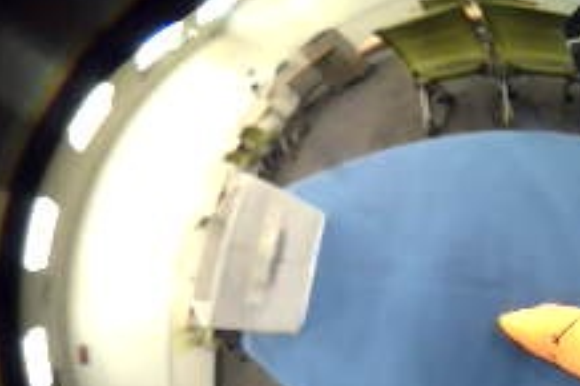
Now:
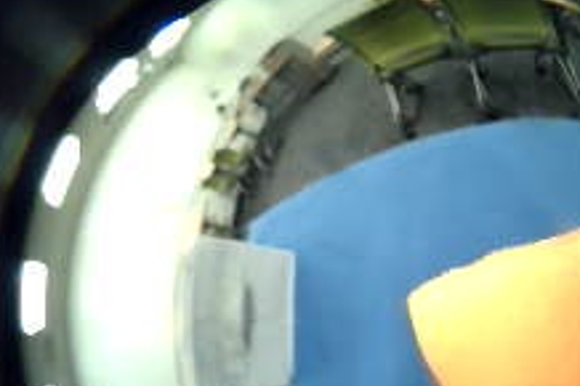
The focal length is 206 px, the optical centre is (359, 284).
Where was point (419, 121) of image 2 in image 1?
[445, 129]
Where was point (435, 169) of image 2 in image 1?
[458, 157]
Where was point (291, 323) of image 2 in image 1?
[311, 273]
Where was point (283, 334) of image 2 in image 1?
[303, 280]
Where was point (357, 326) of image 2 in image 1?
[376, 275]
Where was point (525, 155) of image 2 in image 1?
[530, 155]
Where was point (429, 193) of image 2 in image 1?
[451, 174]
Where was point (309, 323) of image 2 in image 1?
[329, 274]
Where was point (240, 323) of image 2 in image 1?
[270, 257]
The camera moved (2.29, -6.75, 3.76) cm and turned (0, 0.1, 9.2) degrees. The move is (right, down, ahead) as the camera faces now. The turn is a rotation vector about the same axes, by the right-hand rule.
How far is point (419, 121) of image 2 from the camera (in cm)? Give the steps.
Match in image 1: (445, 129)
Lens distortion: too large to triangulate
Depth ≈ 100.6 cm
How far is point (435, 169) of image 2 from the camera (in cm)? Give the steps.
Match in image 1: (458, 157)
Lens distortion: too large to triangulate
Depth ≈ 20.4 cm
